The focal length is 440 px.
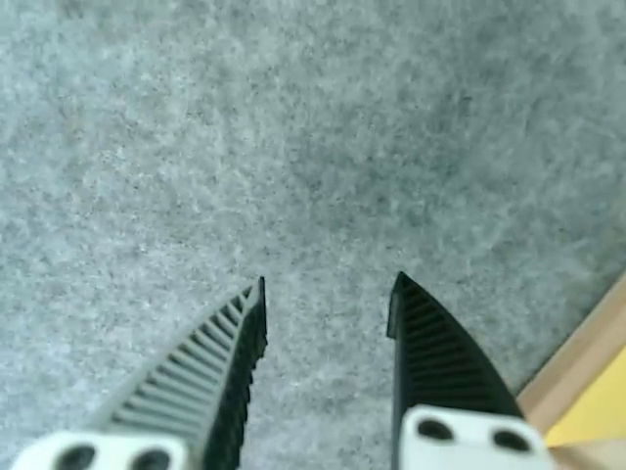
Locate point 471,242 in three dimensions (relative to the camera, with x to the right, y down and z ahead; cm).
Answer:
(5.2, 0.2, 14.4)

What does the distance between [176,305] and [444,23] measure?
0.125 metres

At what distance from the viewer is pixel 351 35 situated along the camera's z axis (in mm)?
131

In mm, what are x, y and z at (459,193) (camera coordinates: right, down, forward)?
(47, -14, 140)

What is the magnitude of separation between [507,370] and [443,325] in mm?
67

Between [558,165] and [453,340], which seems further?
[558,165]

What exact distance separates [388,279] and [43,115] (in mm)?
124

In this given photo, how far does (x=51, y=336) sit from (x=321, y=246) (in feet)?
0.347

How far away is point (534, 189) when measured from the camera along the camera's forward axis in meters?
0.139

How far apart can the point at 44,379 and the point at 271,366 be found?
0.287ft

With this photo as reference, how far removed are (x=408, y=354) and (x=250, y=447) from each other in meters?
0.101

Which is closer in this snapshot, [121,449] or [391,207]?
[121,449]

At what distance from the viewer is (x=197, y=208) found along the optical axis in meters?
0.146

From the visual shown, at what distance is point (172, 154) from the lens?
142 millimetres

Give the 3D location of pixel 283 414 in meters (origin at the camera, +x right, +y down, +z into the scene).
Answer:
(-0.011, 0.066, 0.165)

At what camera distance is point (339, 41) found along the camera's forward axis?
13.1 cm

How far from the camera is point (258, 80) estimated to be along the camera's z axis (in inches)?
5.31

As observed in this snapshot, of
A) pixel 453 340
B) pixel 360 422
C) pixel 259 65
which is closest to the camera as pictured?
pixel 453 340

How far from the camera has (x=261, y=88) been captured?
0.444 feet

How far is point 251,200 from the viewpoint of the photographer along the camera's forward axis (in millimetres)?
145

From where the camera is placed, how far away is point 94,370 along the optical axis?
0.544 ft

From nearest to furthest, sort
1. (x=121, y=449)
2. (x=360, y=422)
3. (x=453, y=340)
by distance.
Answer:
(x=121, y=449), (x=453, y=340), (x=360, y=422)

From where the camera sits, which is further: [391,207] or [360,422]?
[360,422]
